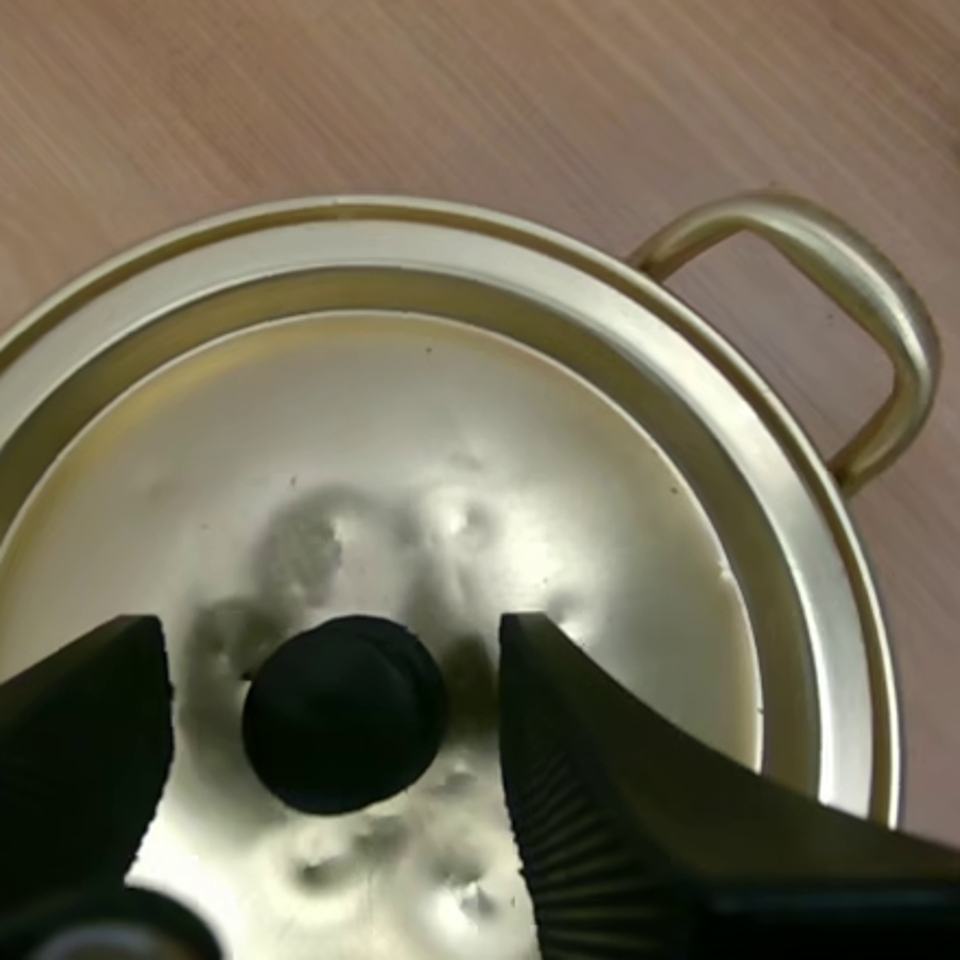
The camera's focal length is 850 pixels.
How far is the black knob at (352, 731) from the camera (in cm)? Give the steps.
Real span: about 2.5 cm
Opposite edges: (304, 634), (385, 798)
Span in pixels = sqrt((385 - 304)^2 + (798 - 634)^2) = 183 px
Distance = focal length * real span / span in pixels = 850 * 2.5 / 183 = 11.6 cm
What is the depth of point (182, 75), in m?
0.238
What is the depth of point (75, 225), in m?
0.229
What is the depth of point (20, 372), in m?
0.143
